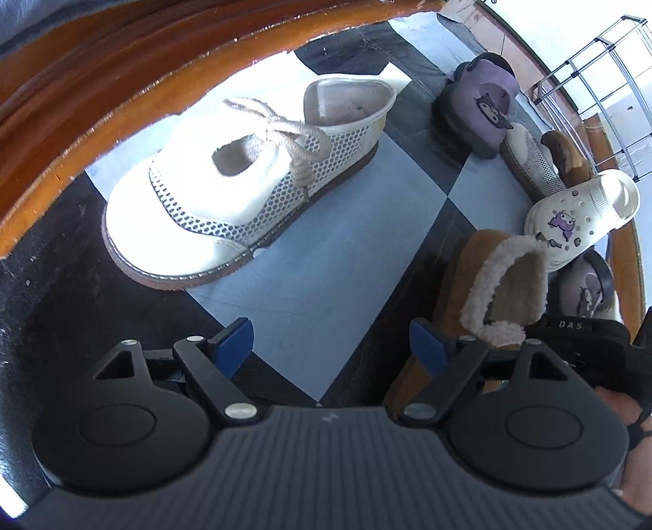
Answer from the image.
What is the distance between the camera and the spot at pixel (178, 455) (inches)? 1.7 in.
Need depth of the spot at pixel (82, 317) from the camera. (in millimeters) 171 mm.
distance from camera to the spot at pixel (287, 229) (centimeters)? 25.3 cm.
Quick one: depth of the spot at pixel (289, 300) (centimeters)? 24.2 cm.
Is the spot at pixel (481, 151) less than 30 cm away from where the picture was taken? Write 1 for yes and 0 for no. 0
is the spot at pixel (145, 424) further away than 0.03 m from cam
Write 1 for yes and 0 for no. 1
